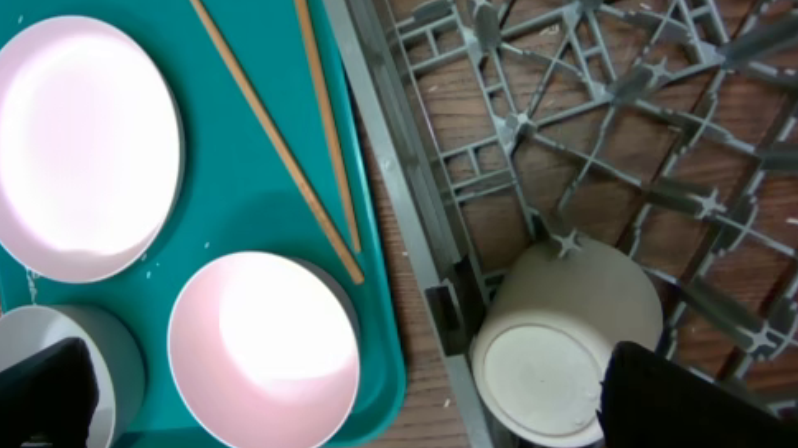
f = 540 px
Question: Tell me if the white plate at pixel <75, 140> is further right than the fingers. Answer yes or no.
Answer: no

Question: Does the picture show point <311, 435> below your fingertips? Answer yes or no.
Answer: yes

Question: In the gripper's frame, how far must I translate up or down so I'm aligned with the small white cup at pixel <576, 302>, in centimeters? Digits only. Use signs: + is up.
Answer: -5.4

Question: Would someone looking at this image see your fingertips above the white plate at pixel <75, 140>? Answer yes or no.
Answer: no

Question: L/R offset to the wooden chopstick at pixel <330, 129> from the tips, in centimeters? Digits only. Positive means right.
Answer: -1.2

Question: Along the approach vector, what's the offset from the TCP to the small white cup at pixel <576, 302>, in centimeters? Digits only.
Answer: 8.8

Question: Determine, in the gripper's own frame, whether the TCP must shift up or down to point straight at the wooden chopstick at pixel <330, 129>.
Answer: down

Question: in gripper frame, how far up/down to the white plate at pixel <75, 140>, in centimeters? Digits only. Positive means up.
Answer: -7.0

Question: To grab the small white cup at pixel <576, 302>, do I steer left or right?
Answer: right

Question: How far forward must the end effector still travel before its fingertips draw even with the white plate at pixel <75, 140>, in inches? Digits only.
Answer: 11.6

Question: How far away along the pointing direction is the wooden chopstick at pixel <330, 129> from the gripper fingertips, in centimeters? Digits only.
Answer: 24.1

